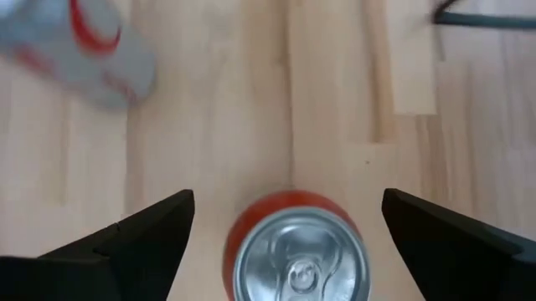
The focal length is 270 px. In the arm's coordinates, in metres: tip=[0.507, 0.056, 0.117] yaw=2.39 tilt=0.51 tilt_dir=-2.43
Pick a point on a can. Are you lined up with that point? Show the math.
Can: at (296, 259)
Going straight down, the gripper lands at: (292, 198)
Offset right in the picture ~ 0.002 m
Offset up in the picture ~ -0.023 m
Picture right, in the arm's axes = (cos(yaw), sin(yaw)) = (cos(2.39), sin(2.39)) = (-0.731, 0.683)
Picture up, in the arm's axes = (-sin(yaw), cos(yaw)) = (-0.683, -0.731)
Move = offset right * picture right + offset up * picture up = 0.002 * (-0.731, 0.683) + (-0.023) * (-0.683, -0.731) = (0.014, 0.018) m
Target = tip + move = (0.507, 0.056) + (0.014, 0.018) = (0.521, 0.074) m
Length of the move = sqrt(0.014**2 + 0.018**2) = 0.023 m
Lined up (within 0.02 m)? 0.023 >= 0.02, so no
